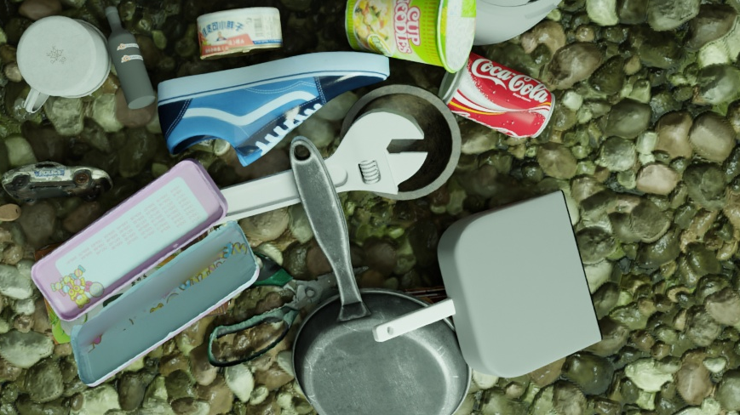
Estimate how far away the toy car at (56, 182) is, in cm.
82.4
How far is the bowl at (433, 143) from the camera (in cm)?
81.1
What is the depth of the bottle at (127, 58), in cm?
81.4
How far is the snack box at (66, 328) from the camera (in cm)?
82.4
